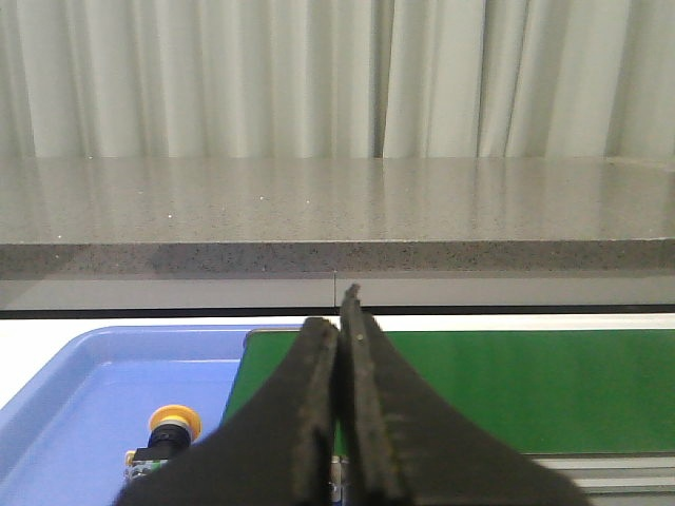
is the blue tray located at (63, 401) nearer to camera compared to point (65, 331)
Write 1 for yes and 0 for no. 1
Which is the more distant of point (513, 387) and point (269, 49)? point (269, 49)
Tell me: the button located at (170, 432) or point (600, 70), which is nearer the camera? the button located at (170, 432)
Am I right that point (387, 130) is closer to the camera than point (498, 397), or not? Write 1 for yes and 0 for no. 0
